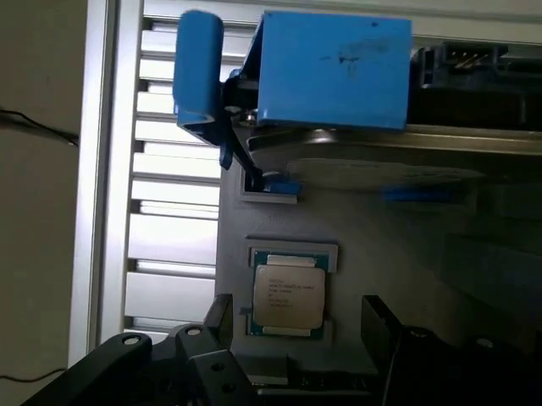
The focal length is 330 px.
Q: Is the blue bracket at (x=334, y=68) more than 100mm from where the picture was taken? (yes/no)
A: No.
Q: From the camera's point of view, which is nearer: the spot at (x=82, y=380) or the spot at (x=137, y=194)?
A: The spot at (x=82, y=380).
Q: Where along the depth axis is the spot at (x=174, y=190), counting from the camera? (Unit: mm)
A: ~216mm.
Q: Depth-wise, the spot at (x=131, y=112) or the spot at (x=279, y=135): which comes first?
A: The spot at (x=279, y=135).
